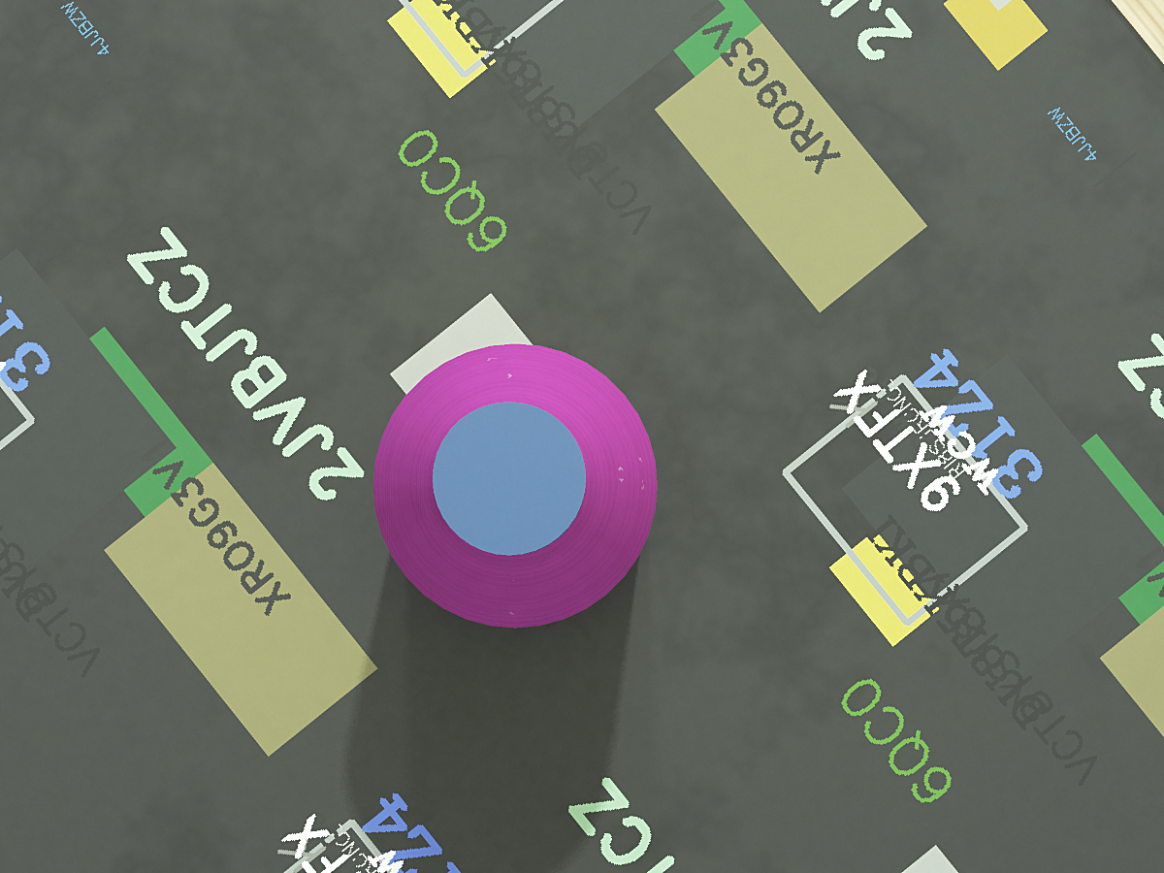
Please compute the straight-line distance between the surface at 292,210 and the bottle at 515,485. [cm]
18.3 centimetres
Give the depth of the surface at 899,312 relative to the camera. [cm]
70.9 centimetres
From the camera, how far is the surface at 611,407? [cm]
59.1 centimetres
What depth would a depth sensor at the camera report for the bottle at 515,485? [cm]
55.0 centimetres
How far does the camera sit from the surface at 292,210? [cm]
71.0 centimetres
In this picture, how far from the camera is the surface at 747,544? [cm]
70.6 centimetres
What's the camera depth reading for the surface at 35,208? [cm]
71.0 centimetres
